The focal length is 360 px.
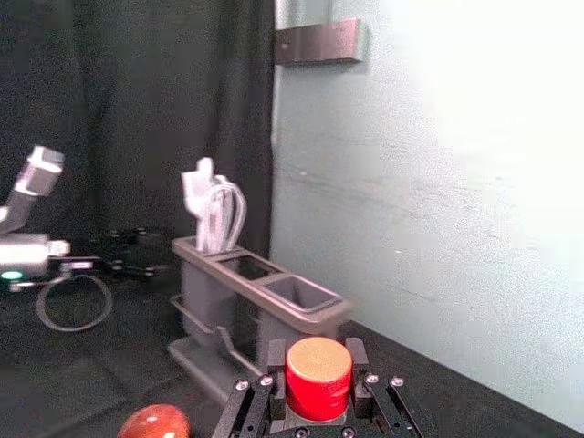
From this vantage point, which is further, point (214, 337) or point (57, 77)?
point (57, 77)

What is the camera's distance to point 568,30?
0.599 m

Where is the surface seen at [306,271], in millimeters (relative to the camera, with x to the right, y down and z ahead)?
(43, 154, 1074)

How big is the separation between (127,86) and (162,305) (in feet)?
1.837

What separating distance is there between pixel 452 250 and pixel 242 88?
682 millimetres

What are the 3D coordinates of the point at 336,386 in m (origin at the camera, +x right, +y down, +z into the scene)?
(0.016, 0.059, 0.127)

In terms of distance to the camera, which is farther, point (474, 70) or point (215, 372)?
point (474, 70)

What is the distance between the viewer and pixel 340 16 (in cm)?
87.5

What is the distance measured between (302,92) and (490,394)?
81.2 centimetres

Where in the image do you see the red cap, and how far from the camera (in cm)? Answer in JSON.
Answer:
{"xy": [318, 378], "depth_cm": 12.7}

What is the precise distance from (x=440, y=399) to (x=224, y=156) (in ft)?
2.632

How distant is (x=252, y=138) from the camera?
1.036 m

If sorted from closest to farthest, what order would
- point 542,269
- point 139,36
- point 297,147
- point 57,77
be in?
point 542,269, point 57,77, point 139,36, point 297,147

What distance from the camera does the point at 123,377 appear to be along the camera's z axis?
43.6 cm

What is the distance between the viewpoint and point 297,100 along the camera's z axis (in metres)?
1.004

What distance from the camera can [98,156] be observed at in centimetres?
85.1

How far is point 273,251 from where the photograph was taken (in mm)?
1156

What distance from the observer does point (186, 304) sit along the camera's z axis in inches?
17.75
